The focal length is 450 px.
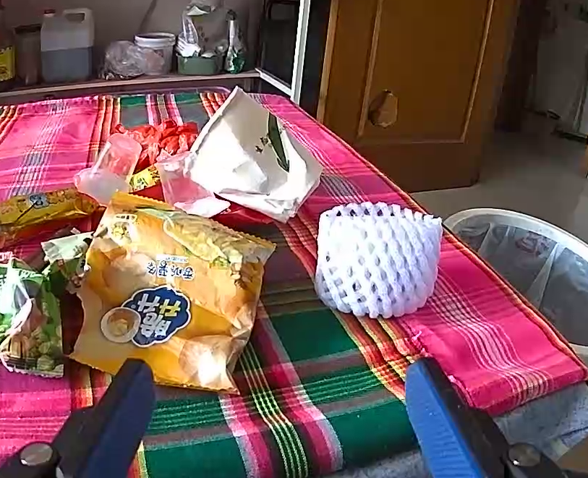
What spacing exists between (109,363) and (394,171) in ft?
4.77

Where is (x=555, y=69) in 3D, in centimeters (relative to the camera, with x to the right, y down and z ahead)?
(205.9, -133.4, 287.4)

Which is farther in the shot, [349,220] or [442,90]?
[442,90]

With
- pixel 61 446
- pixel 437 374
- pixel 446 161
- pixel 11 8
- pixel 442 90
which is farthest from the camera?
pixel 446 161

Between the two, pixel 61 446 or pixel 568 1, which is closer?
pixel 61 446

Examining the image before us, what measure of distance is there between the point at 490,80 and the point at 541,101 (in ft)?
6.16

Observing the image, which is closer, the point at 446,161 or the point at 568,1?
the point at 446,161

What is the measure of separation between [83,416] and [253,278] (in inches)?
5.84

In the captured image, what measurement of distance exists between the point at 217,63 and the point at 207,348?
1251 mm

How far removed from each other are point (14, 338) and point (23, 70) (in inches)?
49.03

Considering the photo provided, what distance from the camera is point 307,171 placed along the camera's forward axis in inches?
11.23

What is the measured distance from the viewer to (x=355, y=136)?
139.8 centimetres

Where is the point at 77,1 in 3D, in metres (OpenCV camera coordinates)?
(-0.657, -0.738, 1.112)

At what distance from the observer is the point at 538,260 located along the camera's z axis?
49.7cm

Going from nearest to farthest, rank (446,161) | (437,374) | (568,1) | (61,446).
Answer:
(61,446)
(437,374)
(446,161)
(568,1)

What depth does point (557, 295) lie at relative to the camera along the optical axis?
19.19 inches

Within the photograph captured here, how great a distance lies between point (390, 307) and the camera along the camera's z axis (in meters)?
0.23

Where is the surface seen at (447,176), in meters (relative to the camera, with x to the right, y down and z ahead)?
(0.606, -0.246, 1.677)

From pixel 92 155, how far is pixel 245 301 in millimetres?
279

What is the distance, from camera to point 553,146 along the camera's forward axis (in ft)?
8.94

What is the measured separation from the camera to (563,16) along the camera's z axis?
105.09 inches

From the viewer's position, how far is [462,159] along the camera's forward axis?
1.67 metres

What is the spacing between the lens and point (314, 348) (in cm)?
22.3
